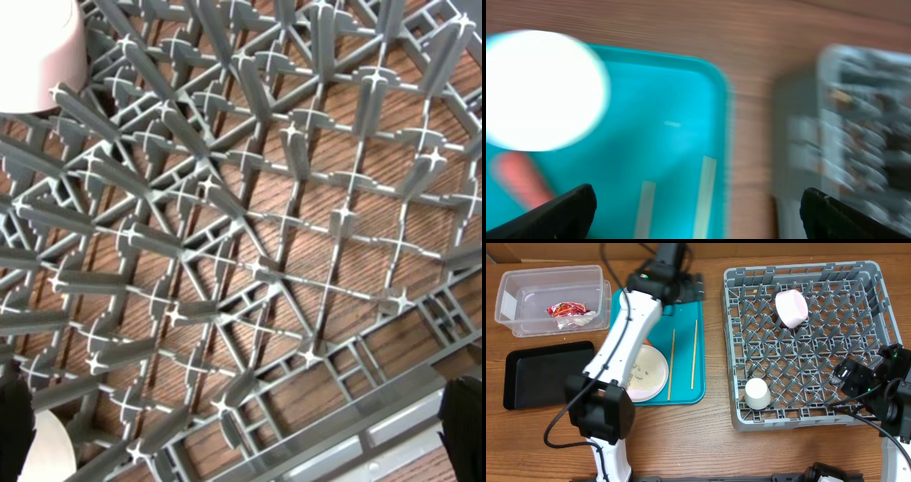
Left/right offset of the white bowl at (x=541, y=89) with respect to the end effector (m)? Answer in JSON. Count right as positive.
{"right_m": -0.155}
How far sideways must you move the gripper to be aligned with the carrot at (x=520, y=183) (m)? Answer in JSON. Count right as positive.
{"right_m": -0.181}
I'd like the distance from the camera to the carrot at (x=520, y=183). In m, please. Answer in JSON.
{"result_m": 0.216}
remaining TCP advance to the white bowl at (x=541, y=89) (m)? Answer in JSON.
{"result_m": 0.132}
